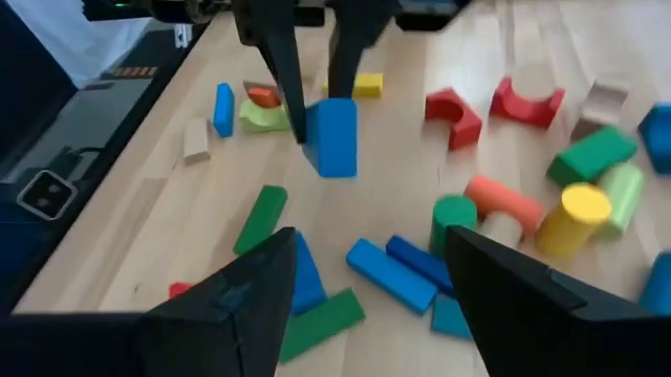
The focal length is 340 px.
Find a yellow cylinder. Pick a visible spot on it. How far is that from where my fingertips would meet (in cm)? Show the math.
Where the fingertips would meet: at (366, 246), depth ≈ 10.9 cm
Yellow cylinder: at (571, 214), depth ≈ 23.2 cm
Ahead = object depth − fingertip depth = 23.2 − 10.9 = 12.3 cm
Right of the fingertips ≈ 15.3 cm
Down from the fingertips ≈ 0.0 cm
Straight-line distance = √(ahead² + right² + down²) = √(12.3² + 15.3² + 0.0²) = 19.6 cm
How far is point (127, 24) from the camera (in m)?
2.288
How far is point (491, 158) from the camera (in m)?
0.340
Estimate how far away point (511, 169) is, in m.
0.329
